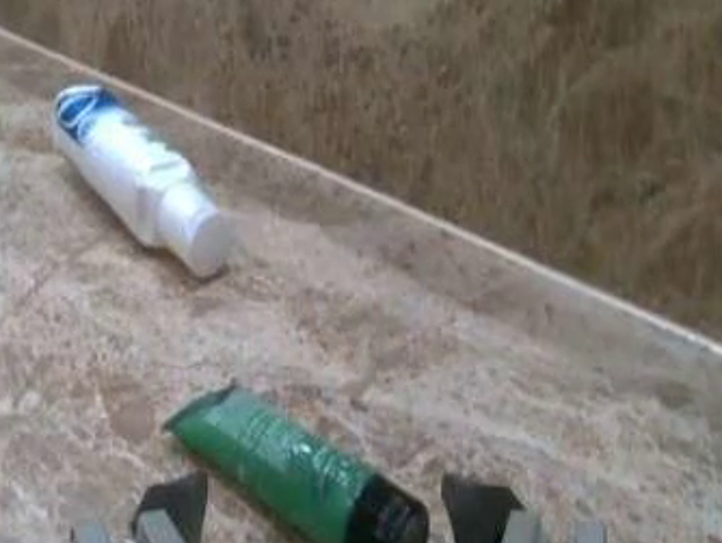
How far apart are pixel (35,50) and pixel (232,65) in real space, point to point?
20.8 cm
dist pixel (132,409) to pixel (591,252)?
22.2 cm
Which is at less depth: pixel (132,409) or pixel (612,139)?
pixel (132,409)
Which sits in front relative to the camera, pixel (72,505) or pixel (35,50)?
pixel (72,505)
